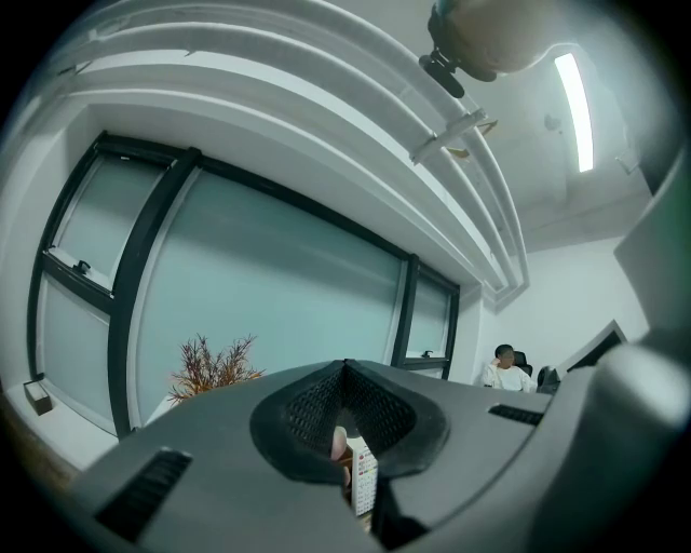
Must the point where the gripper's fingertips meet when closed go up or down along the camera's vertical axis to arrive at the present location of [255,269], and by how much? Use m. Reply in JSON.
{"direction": "up", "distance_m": 0.102}

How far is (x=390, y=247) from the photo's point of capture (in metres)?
1.226

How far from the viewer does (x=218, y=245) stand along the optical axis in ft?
2.310

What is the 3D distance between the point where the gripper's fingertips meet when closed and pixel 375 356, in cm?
115.6

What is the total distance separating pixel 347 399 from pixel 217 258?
2.935ft

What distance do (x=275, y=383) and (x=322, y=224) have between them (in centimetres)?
103.2

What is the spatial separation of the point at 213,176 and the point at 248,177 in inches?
8.97

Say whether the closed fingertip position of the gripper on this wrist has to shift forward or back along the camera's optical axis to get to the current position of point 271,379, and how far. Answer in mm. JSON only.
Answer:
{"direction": "back", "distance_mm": 32}

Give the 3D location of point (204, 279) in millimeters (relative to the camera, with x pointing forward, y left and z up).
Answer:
(658, 684, -2)

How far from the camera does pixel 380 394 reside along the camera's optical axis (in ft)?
0.240

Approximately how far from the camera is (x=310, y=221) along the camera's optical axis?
0.975 metres

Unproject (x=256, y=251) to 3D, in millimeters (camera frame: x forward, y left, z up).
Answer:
(802, 466, 147)

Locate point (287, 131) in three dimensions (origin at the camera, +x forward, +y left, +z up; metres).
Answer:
(0.571, 0.257, 0.675)

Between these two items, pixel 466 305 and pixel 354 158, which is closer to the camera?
pixel 354 158

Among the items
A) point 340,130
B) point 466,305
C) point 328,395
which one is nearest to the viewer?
point 328,395

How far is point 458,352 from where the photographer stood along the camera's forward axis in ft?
4.822

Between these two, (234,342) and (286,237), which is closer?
(234,342)

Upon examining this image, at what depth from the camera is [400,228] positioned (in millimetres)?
1009

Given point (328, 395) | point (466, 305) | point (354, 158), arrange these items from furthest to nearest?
1. point (466, 305)
2. point (354, 158)
3. point (328, 395)

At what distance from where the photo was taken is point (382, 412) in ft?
0.230

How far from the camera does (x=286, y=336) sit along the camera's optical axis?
0.834 m

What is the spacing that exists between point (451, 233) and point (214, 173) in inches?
69.02

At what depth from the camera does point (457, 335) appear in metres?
1.546

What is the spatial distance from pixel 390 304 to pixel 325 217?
0.797 meters

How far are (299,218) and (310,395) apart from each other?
1.000 m

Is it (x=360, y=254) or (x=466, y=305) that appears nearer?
(x=360, y=254)

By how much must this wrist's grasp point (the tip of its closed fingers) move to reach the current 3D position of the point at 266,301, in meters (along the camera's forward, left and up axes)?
(0.692, 0.415, -0.068)
